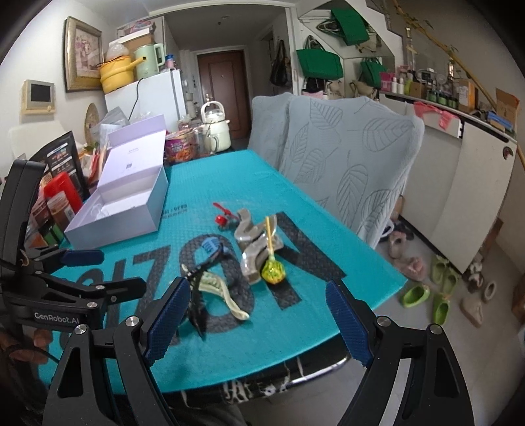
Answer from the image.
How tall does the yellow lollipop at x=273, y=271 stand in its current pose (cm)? 2.9 cm.
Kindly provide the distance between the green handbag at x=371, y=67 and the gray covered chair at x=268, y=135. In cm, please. 186.1 cm.
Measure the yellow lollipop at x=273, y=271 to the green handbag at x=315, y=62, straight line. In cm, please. 200.3 cm.
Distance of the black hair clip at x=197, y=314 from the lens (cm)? 20.6 cm.
